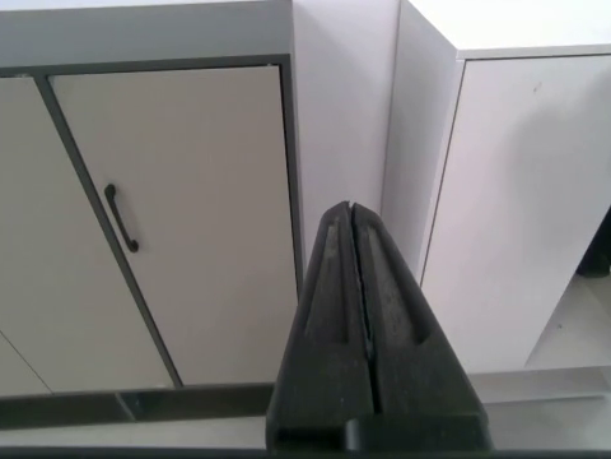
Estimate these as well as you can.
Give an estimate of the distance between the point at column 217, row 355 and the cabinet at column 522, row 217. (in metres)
0.549 metres
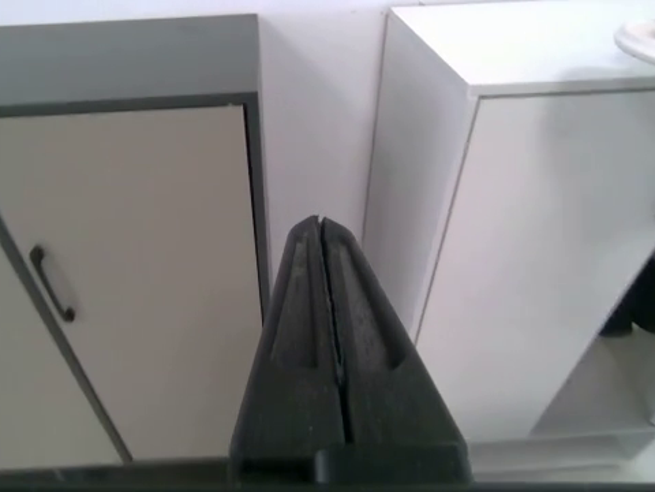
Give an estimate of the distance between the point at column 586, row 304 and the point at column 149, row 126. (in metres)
0.537 metres
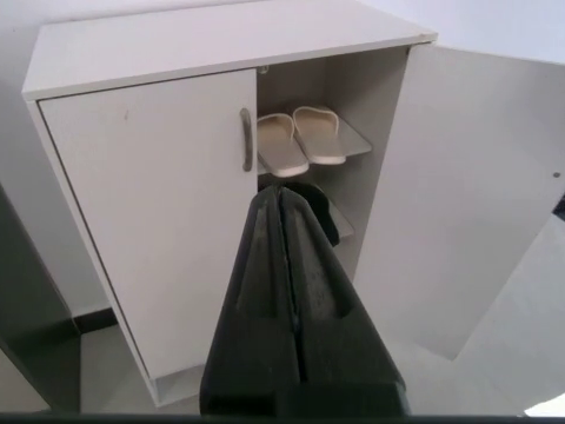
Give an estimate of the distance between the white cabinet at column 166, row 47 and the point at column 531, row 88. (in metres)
0.449 metres
